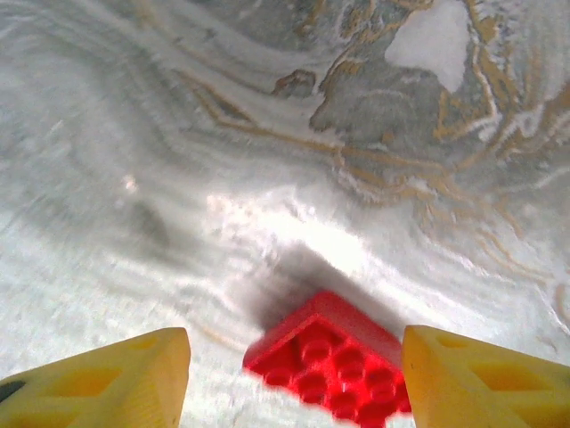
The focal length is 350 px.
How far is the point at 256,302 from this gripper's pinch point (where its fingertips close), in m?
0.029

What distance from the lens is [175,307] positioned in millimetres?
117

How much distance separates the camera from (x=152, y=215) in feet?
0.322

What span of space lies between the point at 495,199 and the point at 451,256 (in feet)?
0.075

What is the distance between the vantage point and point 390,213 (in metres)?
0.105

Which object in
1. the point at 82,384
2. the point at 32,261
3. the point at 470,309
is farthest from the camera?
the point at 470,309

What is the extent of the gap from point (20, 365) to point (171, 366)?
0.271 feet

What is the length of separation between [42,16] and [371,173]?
0.276 feet

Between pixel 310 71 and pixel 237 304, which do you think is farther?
pixel 237 304

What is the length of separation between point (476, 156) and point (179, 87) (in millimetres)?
81

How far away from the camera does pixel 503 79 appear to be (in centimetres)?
8.7

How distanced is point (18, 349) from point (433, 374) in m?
0.134

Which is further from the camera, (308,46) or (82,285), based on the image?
(82,285)

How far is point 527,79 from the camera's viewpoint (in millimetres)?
88

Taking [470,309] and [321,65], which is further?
[470,309]

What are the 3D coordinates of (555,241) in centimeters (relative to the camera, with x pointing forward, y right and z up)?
(11.7, 9.0, -0.9)

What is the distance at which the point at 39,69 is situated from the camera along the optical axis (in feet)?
0.252

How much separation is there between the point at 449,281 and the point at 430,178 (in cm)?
4.3

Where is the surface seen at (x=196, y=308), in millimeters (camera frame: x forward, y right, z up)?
(118, -31, -32)

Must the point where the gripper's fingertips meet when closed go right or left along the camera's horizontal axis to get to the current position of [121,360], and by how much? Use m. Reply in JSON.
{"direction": "left", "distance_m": 0.036}

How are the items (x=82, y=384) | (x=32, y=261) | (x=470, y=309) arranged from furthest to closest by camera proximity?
(x=470, y=309), (x=32, y=261), (x=82, y=384)

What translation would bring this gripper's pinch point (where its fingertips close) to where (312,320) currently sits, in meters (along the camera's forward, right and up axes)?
(0.010, 0.005, 0.004)

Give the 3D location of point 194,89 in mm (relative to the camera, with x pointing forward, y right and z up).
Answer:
(82, -22, 29)

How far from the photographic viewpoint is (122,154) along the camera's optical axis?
0.290 ft

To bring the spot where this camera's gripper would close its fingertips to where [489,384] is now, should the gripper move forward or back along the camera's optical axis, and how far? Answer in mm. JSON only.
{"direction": "back", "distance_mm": 23}

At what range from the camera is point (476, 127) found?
3.67 inches

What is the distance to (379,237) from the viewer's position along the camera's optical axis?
11.0 centimetres
